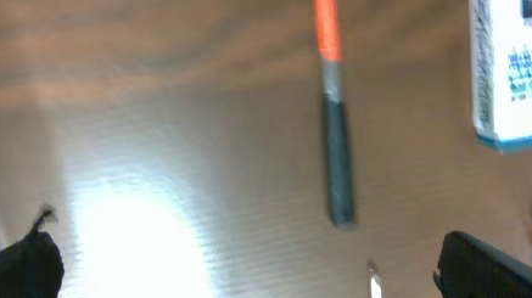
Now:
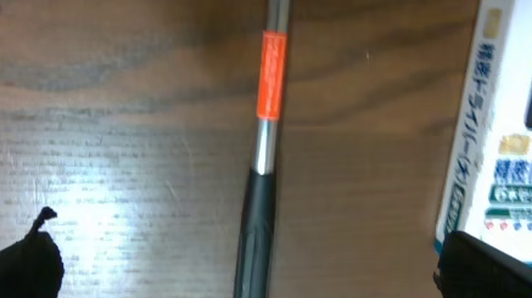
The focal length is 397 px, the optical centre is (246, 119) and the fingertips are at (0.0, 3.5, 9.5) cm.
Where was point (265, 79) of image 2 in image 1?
[325, 31]
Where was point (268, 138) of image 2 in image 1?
[335, 75]
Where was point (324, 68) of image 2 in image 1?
[363, 16]
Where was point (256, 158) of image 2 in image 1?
[327, 92]
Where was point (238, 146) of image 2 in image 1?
[310, 90]
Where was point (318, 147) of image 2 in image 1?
[371, 77]
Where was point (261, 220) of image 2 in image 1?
[339, 138]
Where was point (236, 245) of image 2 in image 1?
[321, 164]
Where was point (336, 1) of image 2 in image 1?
out of view
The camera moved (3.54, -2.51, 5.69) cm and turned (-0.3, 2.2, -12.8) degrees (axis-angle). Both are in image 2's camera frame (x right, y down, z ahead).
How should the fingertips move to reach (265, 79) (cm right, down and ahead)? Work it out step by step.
Same point in image 1: (325, 31)
Lens distortion: small
Without the rotation = (325, 31) rotated by (0.3, -2.2, 12.8) degrees = (327, 47)
Parallax in x = 327 - 265 = 62 px
Pixels from centre = 327 - 246 = 81 px
Depth = (focal length * move right - pixels from centre * move ahead) / parallax = (397 * 3.54 - 81 * 5.69) / 62 = (1405.38 - 460.89) / 62 = 944.49 / 62 = 15.2 cm
Right of the camera = (x - centre x) * depth / focal length = (265 - 246) * 15.2 / 397 = 0.7 cm
Down from the camera = (y - centre y) * depth / focal length = (79 - 119) * 15.2 / 397 = -1.5 cm
Offset = (right, down, depth) - fingertips = (0.7, -1.5, 15.2) - (0.0, 3.5, 9.5) = (0.7, -5.0, 5.7) cm
Between the fingers? no
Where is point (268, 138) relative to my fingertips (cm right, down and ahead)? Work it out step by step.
Same point in image 1: (335, 75)
Lens distortion: small
Without the rotation = (335, 75) rotated by (0.3, -2.2, 12.8) degrees = (327, 92)
Parallax in x = 327 - 268 = 59 px
Pixels from centre = 327 - 246 = 81 px
Depth = (focal length * move right - pixels from centre * move ahead) / parallax = (397 * 3.54 - 81 * 5.69) / 59 = (1405.38 - 460.89) / 59 = 944.49 / 59 = 16.0 cm
Right of the camera = (x - centre x) * depth / focal length = (268 - 246) * 16.0 / 397 = 0.9 cm
Down from the camera = (y - centre y) * depth / focal length = (138 - 119) * 16.0 / 397 = 0.8 cm
Offset = (right, down, depth) - fingertips = (0.9, 0.8, 16.0) - (0.0, 3.5, 9.5) = (0.9, -2.7, 6.5) cm
Between the fingers? no
